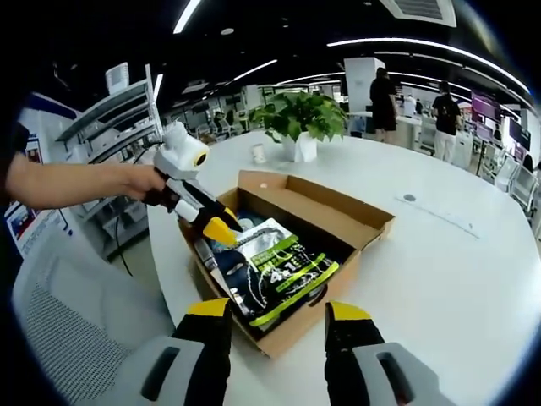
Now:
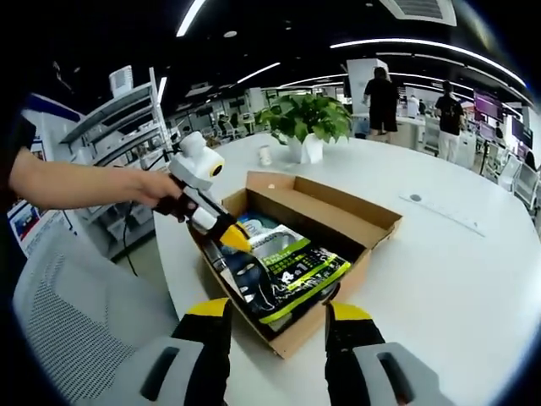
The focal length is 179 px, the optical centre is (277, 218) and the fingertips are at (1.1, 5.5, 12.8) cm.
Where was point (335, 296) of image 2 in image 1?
[322, 298]
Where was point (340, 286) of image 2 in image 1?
[327, 288]
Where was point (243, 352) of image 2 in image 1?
[236, 352]
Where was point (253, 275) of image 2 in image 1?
[242, 275]
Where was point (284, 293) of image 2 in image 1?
[272, 295]
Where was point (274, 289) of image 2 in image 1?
[262, 290]
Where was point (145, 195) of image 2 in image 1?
[132, 190]
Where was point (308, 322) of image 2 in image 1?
[296, 323]
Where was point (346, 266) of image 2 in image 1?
[334, 267]
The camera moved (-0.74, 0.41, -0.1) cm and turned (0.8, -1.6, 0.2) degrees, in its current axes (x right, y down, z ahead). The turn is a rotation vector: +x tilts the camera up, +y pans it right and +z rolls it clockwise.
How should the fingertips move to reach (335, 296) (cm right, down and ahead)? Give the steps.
Match in image 1: (322, 298)
Lens distortion: too large to triangulate
Depth by eye ≈ 16.6 cm
Right of the camera ≈ 6.0 cm
Down from the camera ≈ 8.1 cm
Offset = (right, down, depth) − fingertips = (6.0, 8.1, 16.6) − (1.1, 5.5, 12.8) = (4.9, 2.6, 3.8) cm
If I closed now, would that point be between the fingertips? no
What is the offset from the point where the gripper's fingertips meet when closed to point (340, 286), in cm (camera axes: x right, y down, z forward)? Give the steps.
Match in image 1: (327, 288)
Lens distortion: small
Corrected for the turn = (327, 288) rotated by (-0.8, 1.6, -0.2) degrees = (333, 291)
Disparity in x = 333 − 340 = -7 px, too small to triangulate
Depth by eye ≈ 16.4 cm
Right of the camera ≈ 6.3 cm
Down from the camera ≈ 6.9 cm
Offset = (right, down, depth) − fingertips = (6.3, 6.9, 16.4) − (1.1, 5.5, 12.8) = (5.2, 1.4, 3.6) cm
If I closed now, would that point be between the fingertips? no
